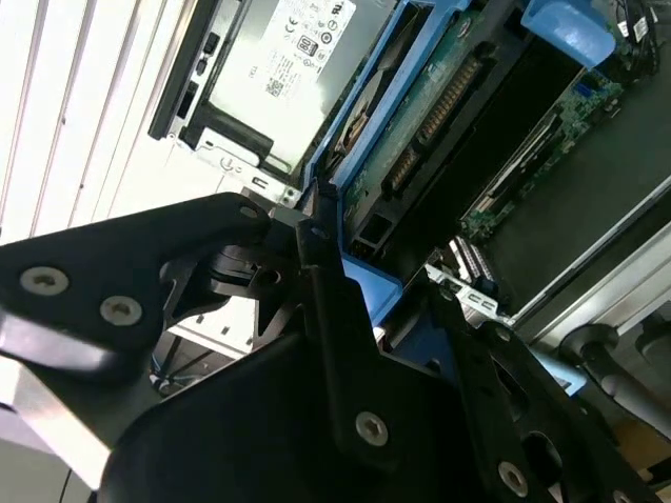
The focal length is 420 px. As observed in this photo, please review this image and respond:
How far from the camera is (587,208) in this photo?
0.367 m

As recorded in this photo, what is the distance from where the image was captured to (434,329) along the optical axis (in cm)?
10.9

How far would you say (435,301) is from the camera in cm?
12.1

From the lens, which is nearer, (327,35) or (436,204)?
(436,204)

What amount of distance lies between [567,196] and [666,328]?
0.434 meters

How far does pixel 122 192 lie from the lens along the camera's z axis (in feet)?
1.644

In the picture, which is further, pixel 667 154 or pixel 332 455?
pixel 667 154

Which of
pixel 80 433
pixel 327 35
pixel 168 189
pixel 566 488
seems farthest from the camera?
pixel 168 189

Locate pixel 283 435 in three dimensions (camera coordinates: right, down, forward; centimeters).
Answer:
(-0.8, 2.9, 6.5)

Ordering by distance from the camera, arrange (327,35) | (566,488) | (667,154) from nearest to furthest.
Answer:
(566,488)
(327,35)
(667,154)

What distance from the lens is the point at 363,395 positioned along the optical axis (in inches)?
2.75

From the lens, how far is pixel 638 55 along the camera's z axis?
34.5 cm

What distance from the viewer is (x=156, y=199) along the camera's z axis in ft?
1.660

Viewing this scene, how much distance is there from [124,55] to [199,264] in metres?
0.417

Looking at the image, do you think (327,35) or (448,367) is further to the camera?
(327,35)

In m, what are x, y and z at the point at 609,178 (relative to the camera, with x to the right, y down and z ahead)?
(0.239, -0.064, 0.363)

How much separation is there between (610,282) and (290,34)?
0.531 metres

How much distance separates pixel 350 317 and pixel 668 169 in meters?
0.334

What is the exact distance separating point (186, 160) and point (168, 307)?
0.425 m

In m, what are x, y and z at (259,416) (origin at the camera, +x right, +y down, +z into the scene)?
(-0.012, 0.026, 0.066)

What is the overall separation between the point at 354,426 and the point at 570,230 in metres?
0.374

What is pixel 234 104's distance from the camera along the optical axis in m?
0.288

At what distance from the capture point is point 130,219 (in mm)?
87
